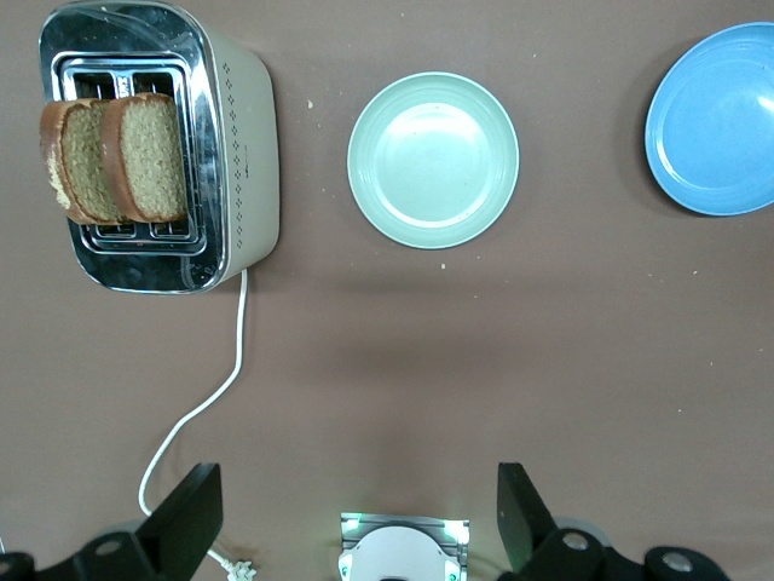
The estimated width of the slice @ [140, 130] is 65 mm.
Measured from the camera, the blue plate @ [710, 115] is 524 mm away.
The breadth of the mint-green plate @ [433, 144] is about 197 mm.
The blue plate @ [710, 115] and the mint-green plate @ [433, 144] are 313 mm apart.
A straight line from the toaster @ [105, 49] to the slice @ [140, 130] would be 74 mm long.
